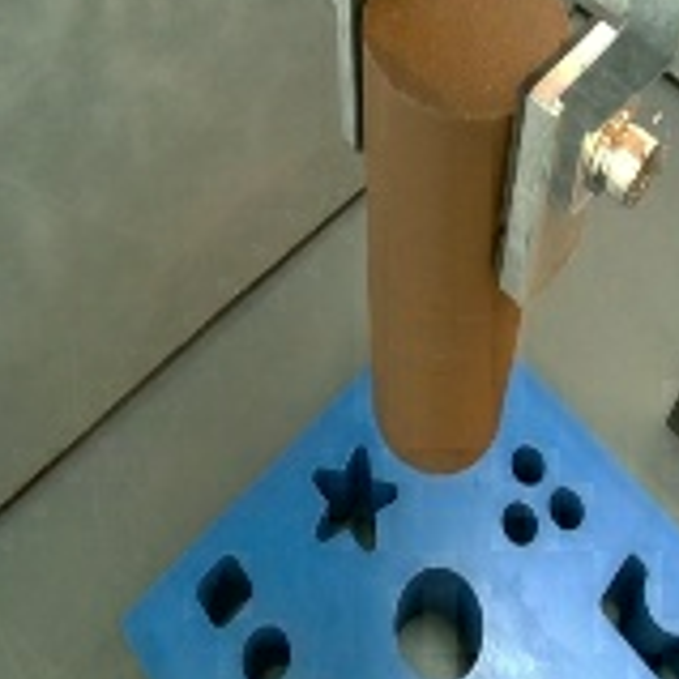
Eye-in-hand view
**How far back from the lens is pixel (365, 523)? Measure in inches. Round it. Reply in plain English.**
Relative to the camera, pixel (365, 523) sits at a depth of 15 in.

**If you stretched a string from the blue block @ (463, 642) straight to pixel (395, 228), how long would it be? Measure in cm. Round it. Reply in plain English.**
Measured point to point, the blue block @ (463, 642) and pixel (395, 228) are 26 cm apart.

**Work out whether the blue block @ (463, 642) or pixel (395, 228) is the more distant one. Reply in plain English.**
Of the pair the blue block @ (463, 642) and pixel (395, 228), the one farther out is the blue block @ (463, 642).

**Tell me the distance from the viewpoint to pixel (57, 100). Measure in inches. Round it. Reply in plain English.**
Pixel (57, 100) appears at a camera distance of 15 in.

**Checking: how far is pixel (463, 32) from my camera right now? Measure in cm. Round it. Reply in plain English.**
The distance between the lens and pixel (463, 32) is 13 cm.

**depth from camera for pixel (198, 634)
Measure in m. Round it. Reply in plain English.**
Pixel (198, 634) lies at roughly 0.32 m from the camera.

